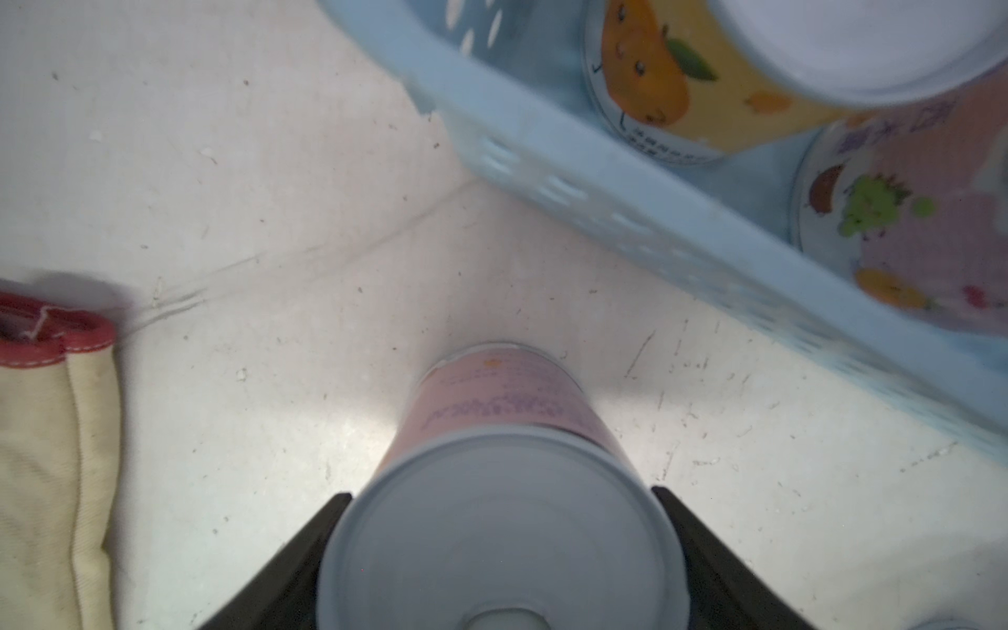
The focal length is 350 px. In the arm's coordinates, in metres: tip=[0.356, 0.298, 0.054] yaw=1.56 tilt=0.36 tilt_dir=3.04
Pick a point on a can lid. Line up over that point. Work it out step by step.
Can lid: pixel (509, 530)
Going straight down, the gripper lands at: (500, 510)
Error right in the picture: about 0.001 m
Error up in the picture: about 0.011 m, ignoring height (the point only appears below the landing spot because of the viewpoint)
Picture right, in the arm's axes = (cos(yaw), sin(yaw)) = (cos(1.56), sin(1.56)) = (0.011, 1.000)
Picture up, in the arm's axes = (-sin(yaw), cos(yaw)) = (-1.000, 0.011)
Move = error right * picture right + error up * picture up = 0.001 * (0.011, 1.000) + 0.011 * (-1.000, 0.011) = (-0.011, 0.001) m
Goal = tip + move = (0.356, 0.298) + (-0.011, 0.001) = (0.345, 0.299) m
Length of the move = sqrt((-0.011)^2 + 0.001^2) = 0.011 m
Lined up to begin with (within 0.02 m)? 0.011 < 0.02, so yes
